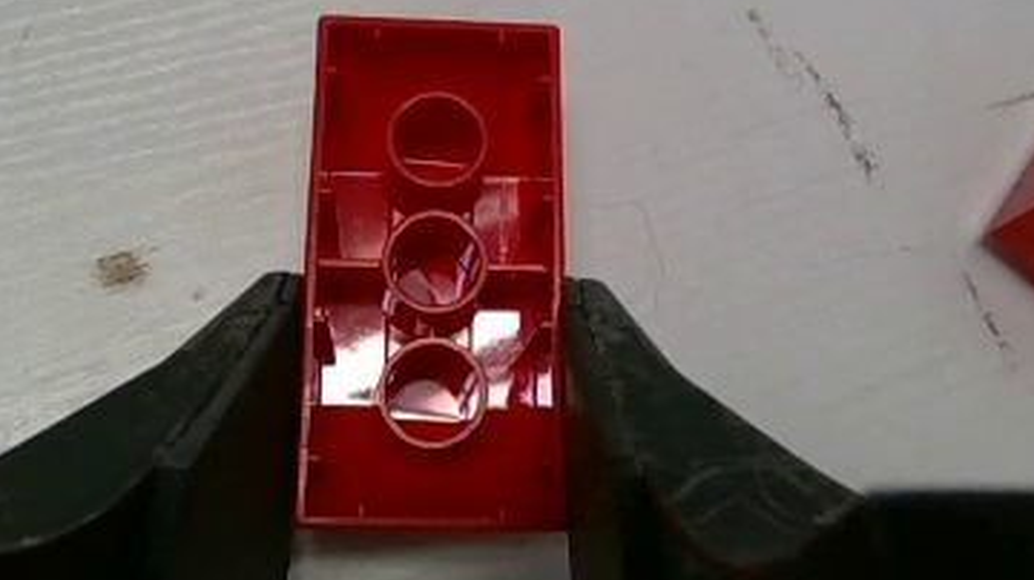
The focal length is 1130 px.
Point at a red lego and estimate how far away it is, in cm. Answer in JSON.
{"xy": [429, 432], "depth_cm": 13.5}
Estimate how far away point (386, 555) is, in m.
0.15
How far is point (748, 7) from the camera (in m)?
0.18
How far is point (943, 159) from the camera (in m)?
0.18
